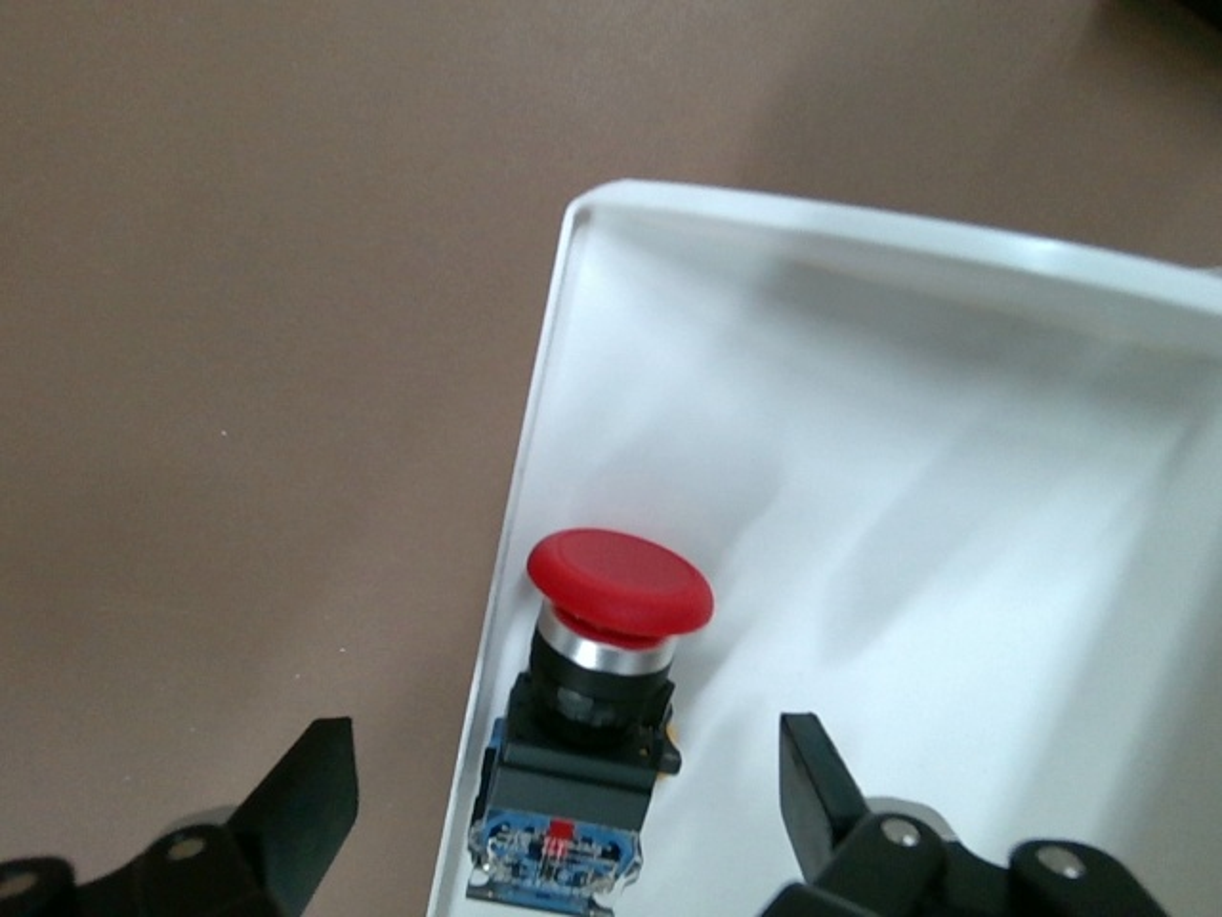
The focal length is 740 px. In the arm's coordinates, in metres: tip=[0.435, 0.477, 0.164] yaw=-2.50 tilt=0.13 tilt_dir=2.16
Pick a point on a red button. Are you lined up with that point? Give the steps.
Red button: at (613, 581)
Going straight down, the gripper lands at: (571, 684)
Error right in the picture ≈ 0.011 m
Error up in the picture ≈ 0.023 m
Picture right, in the arm's axes = (cos(yaw), sin(yaw)) = (cos(-2.50), sin(-2.50)) = (-0.801, -0.598)
Picture up, in the arm's axes = (-sin(yaw), cos(yaw)) = (0.598, -0.801)
Move = error right × picture right + error up × picture up = 0.011 × (-0.801, -0.598) + 0.023 × (0.598, -0.801) = (0.005, -0.025) m
Goal = tip + move = (0.435, 0.477) + (0.005, -0.025) = (0.440, 0.452) m
Distance to move = √(0.005² + (-0.025)²) = 0.025 m
Lined up (within 0.02 m)? 0.025 ≥ 0.02, so no
